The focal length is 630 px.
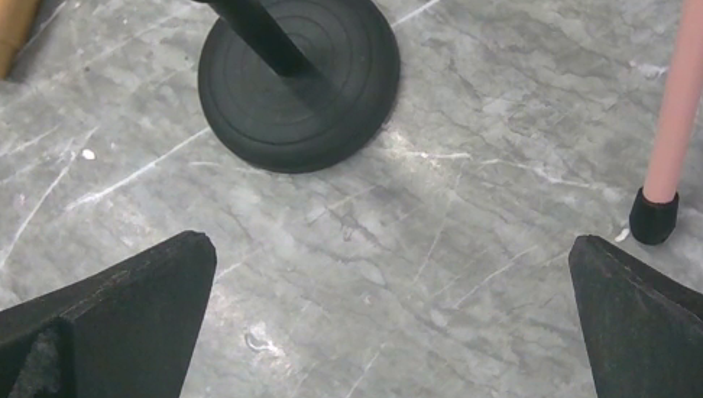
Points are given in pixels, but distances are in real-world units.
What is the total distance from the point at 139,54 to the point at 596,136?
260mm

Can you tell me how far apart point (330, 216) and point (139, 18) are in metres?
0.17

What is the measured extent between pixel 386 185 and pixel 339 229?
3.3cm

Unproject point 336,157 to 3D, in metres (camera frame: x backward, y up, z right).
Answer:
(-0.322, 0.022, -0.007)

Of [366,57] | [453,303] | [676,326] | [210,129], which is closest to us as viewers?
[676,326]

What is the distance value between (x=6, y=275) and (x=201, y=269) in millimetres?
269

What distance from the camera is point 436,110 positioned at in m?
0.32

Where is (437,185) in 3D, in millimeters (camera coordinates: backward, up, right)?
(-313, 7, 44)

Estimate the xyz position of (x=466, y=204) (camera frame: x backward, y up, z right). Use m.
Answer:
(-0.308, -0.003, 0.057)

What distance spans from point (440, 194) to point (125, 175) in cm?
17.7

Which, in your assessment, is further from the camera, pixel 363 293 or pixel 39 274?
pixel 39 274

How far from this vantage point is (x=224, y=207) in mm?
341

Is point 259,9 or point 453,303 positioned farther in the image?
point 453,303

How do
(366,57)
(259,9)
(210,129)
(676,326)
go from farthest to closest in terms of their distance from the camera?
(210,129) → (366,57) → (259,9) → (676,326)

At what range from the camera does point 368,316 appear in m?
0.31

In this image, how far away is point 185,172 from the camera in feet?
1.15

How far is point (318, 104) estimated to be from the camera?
322 millimetres

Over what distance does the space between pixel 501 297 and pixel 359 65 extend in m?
0.14

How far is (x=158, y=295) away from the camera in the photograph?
0.412ft

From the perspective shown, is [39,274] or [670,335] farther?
[39,274]

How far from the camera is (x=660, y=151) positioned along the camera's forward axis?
242 mm

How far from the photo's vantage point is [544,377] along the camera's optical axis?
0.28m

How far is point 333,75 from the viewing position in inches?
12.68
